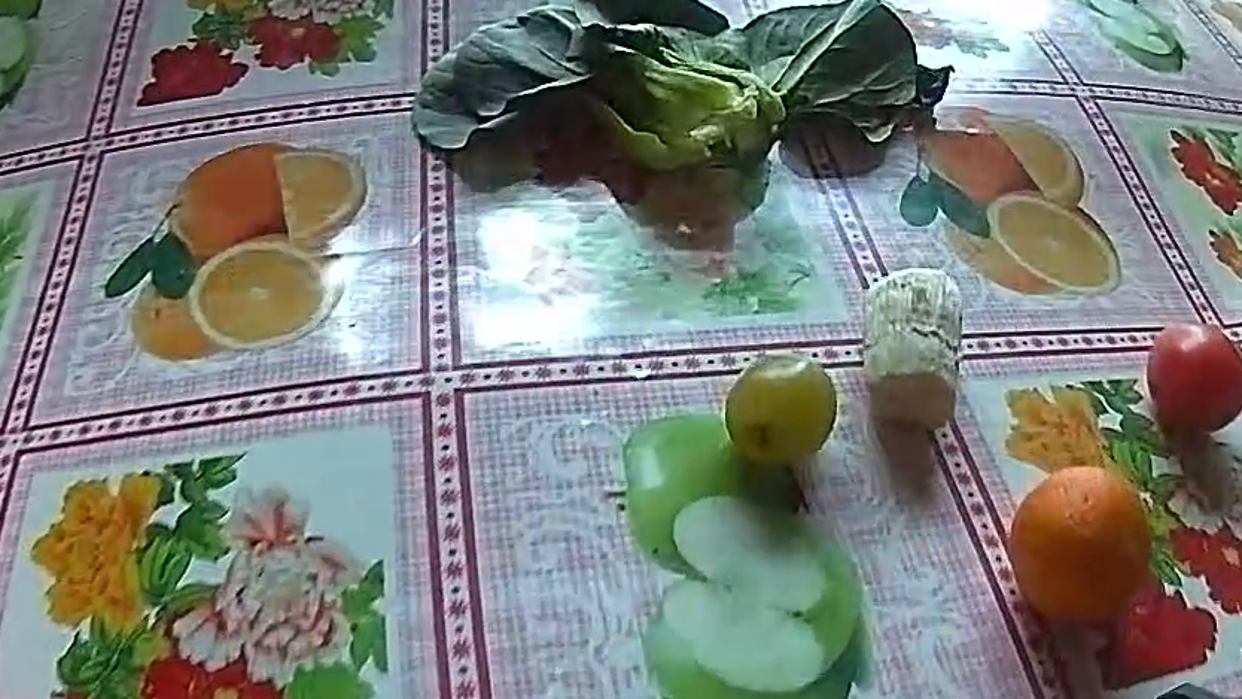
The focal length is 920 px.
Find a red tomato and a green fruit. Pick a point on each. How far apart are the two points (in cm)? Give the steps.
Red tomato: at (1192, 364), depth ≈ 22.7 cm
Green fruit: at (779, 404), depth ≈ 20.4 cm
Offset in the image plane ≈ 12.2 cm
Depth offset = 22.7 − 20.4 = 2.3 cm
Total distance = √(offset in the image plane² + depth offset²) = √(12.2² + 2.3²) = 12.4 cm
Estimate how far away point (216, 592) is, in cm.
18.3
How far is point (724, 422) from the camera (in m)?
0.23
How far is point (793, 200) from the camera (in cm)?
27.6
